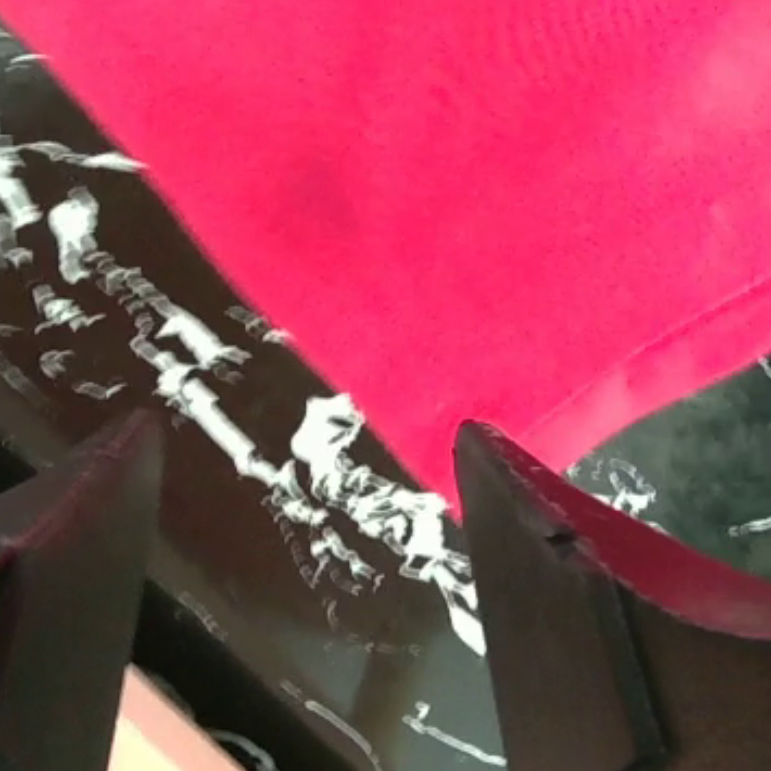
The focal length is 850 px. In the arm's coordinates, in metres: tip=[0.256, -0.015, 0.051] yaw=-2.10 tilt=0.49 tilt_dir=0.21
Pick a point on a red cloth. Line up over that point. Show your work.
Red cloth: at (554, 100)
Where the gripper would land: (376, 326)
Offset right in the image ≈ 0.031 m
Offset up in the image ≈ 0.053 m
Image right, in the arm's axes = (cos(yaw), sin(yaw)) = (cos(-2.10), sin(-2.10)) = (-0.505, -0.863)
Image up, in the arm's axes = (-sin(yaw), cos(yaw)) = (0.863, -0.505)
Move = offset right × image right + offset up × image up = 0.031 × (-0.505, -0.863) + 0.053 × (0.863, -0.505) = (0.030, -0.054) m
Goal = tip + move = (0.256, -0.015) + (0.030, -0.054) = (0.286, -0.069) m
Distance to move = √(0.030² + (-0.054)²) = 0.062 m
Lined up to begin with (within 0.02 m)? 0.062 ≥ 0.02, so no
